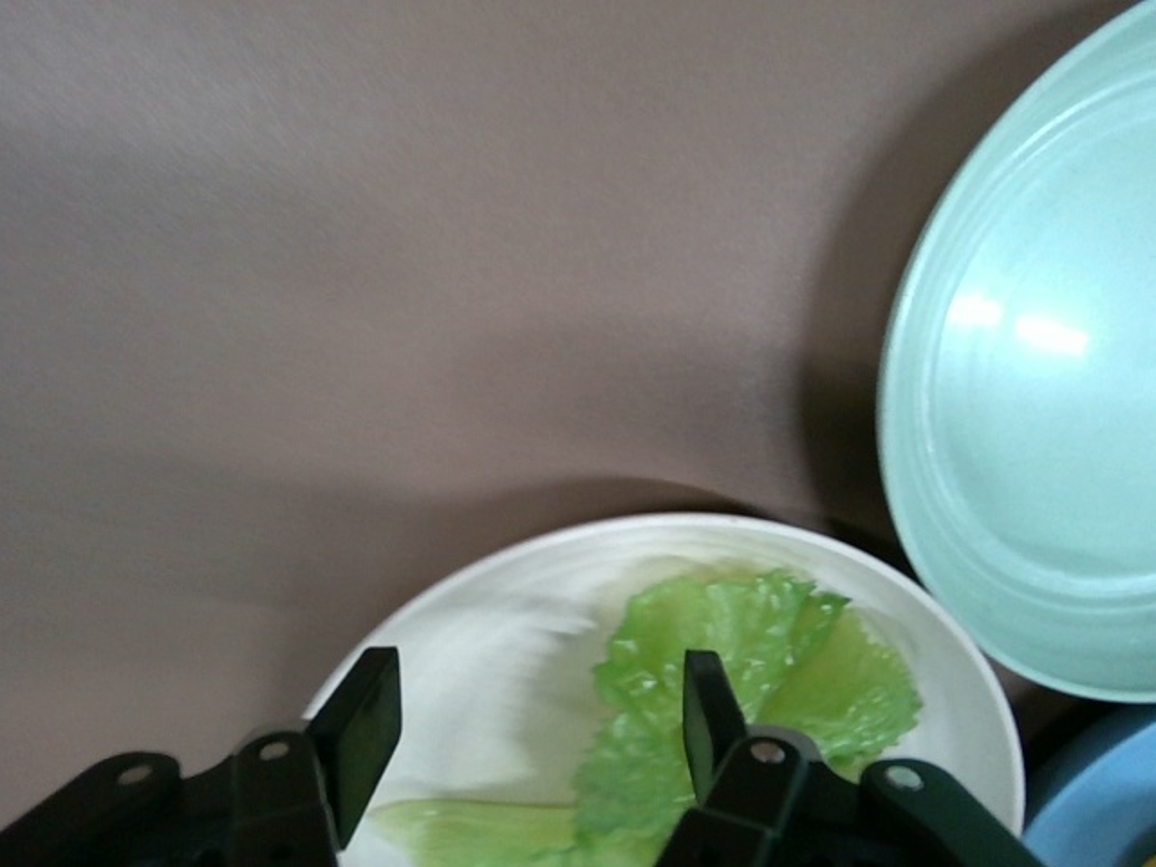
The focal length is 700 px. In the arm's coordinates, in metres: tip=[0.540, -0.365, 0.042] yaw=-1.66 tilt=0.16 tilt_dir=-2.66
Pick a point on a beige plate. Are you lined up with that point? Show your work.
Beige plate: at (488, 633)
Going straight down, the gripper lands at: (535, 630)
Offset right in the picture ≈ -0.013 m
Offset up in the picture ≈ 0.001 m
Picture right, in the arm's axes = (cos(yaw), sin(yaw)) = (cos(-1.66), sin(-1.66)) = (-0.089, -0.996)
Picture up, in the arm's axes = (-sin(yaw), cos(yaw)) = (0.996, -0.089)
Move = offset right * picture right + offset up * picture up = -0.013 * (-0.089, -0.996) + 0.001 * (0.996, -0.089) = (0.002, 0.013) m
Target = tip + move = (0.540, -0.365) + (0.002, 0.013) = (0.542, -0.352) m
Length of the move = sqrt(0.002^2 + 0.013^2) = 0.013 m
Lined up (within 0.02 m)? 0.013 < 0.02, so yes
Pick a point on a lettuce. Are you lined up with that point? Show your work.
Lettuce: at (784, 672)
Going straight down, the gripper lands at: (535, 630)
Offset right in the picture ≈ 0.070 m
Offset up in the picture ≈ -0.013 m
Picture right, in the arm's axes = (cos(yaw), sin(yaw)) = (cos(-1.66), sin(-1.66)) = (-0.089, -0.996)
Picture up, in the arm's axes = (-sin(yaw), cos(yaw)) = (0.996, -0.089)
Move = offset right * picture right + offset up * picture up = 0.070 * (-0.089, -0.996) + (-0.013) * (0.996, -0.089) = (-0.019, -0.069) m
Target = tip + move = (0.540, -0.365) + (-0.019, -0.069) = (0.521, -0.434) m
Length of the move = sqrt((-0.019)^2 + (-0.069)^2) = 0.072 m
Lined up (within 0.02 m)? 0.072 >= 0.02, so no
